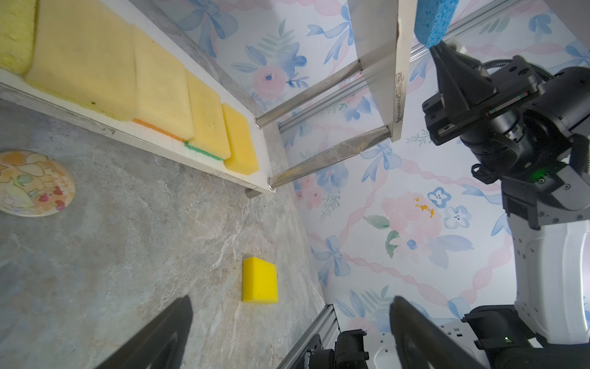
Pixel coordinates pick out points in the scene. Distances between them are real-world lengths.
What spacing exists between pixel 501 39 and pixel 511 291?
0.737 metres

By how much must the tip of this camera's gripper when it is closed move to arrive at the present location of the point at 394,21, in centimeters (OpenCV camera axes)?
(9.0, -18.6, 8.3)

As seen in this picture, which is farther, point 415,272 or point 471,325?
point 415,272

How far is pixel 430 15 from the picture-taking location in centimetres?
19.5

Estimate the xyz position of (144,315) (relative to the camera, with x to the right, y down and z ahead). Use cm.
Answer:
(-16.3, 13.1, 23.1)

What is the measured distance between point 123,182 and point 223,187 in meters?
0.184

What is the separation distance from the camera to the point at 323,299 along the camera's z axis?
0.761 metres

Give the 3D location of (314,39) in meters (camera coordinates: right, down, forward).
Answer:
(0.075, -0.435, 0.641)

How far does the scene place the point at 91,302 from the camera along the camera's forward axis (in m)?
0.196

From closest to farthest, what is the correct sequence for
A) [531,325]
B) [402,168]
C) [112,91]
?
[112,91]
[531,325]
[402,168]

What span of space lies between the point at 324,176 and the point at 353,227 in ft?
0.746

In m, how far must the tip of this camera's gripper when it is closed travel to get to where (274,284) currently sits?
0.366

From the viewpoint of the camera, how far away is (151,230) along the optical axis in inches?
10.61

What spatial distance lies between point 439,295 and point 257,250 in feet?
1.943

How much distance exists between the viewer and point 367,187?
0.784 m

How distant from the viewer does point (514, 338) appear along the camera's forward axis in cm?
32.4

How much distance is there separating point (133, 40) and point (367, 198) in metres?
0.743

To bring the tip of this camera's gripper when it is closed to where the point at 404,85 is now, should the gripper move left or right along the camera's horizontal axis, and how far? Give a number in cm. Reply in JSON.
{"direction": "right", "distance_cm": 14.0}

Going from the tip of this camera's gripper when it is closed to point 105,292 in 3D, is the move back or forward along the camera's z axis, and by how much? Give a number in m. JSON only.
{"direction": "forward", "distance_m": 0.114}

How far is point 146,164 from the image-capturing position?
293 mm

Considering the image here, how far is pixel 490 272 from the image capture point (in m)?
0.596

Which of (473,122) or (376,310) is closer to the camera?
(473,122)

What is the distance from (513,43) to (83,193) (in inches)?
44.38

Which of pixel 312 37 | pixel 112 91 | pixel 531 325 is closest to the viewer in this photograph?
pixel 112 91

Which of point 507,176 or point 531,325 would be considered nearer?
point 507,176

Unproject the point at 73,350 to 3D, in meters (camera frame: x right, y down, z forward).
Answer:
(-0.186, 0.129, 0.176)

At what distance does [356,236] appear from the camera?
77.2 cm
